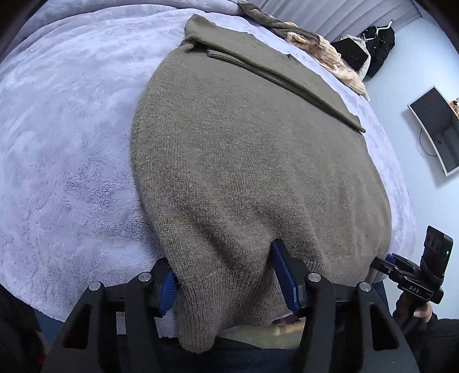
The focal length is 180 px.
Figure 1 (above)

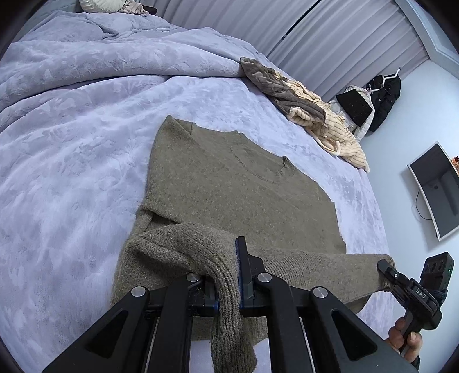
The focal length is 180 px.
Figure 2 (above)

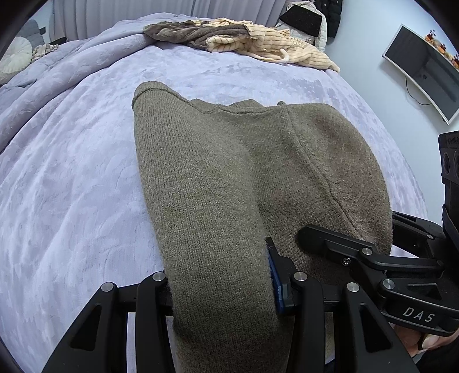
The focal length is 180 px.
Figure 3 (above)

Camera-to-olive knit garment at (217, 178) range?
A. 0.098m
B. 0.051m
A

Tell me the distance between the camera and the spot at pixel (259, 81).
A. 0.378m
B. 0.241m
A

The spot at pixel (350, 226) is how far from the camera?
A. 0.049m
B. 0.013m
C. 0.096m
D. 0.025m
C

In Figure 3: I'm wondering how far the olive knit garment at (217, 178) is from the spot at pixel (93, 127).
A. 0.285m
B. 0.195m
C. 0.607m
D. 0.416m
A

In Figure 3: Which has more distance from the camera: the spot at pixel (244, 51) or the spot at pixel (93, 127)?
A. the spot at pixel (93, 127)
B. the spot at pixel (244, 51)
B

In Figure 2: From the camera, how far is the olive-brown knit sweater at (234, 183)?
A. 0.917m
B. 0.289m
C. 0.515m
B

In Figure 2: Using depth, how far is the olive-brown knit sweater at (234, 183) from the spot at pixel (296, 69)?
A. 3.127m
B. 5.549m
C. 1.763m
C

